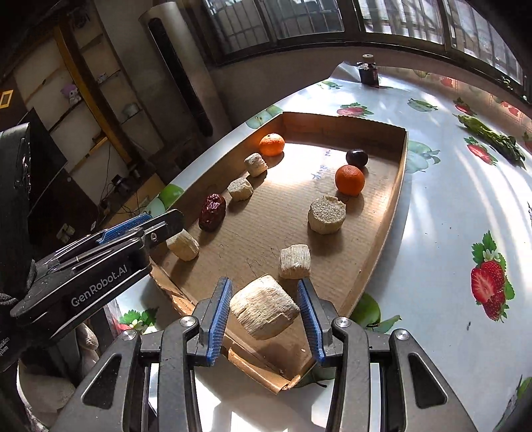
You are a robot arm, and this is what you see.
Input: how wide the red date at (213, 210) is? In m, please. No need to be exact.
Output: 0.03 meters
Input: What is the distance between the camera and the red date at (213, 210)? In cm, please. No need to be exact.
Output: 21 centimeters
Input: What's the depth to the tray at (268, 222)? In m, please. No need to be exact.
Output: 0.21 meters
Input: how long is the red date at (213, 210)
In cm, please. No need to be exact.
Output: 4 centimeters
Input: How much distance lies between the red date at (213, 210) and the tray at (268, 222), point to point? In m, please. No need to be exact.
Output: 0.06 meters
